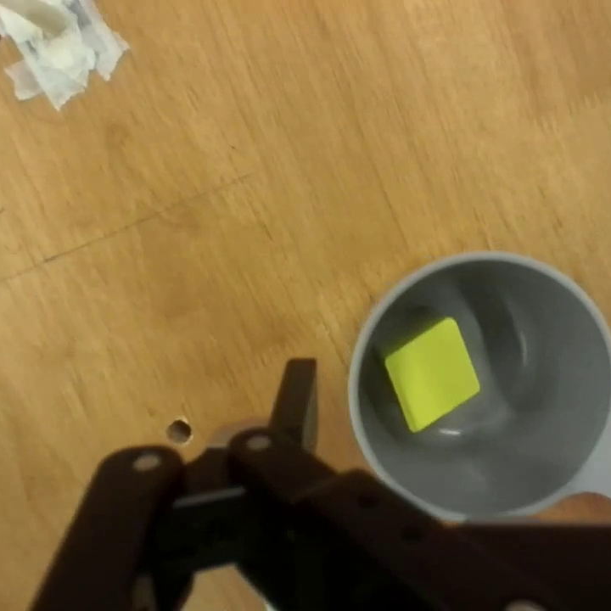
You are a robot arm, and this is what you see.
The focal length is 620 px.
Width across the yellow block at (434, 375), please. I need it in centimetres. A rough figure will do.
~3 cm
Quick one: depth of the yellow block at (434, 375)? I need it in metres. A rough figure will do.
~0.23 m
